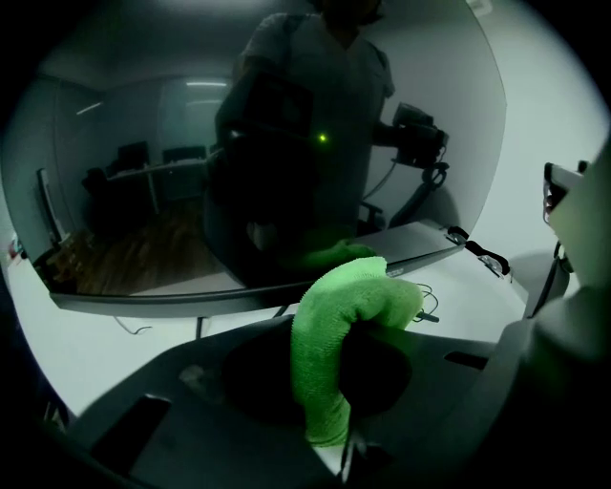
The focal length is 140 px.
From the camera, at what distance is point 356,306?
69mm

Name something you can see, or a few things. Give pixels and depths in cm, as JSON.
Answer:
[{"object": "green cloth", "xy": [337, 334], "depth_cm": 6.6}]

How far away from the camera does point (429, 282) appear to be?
0.33 m

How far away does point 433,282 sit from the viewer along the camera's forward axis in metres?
0.33
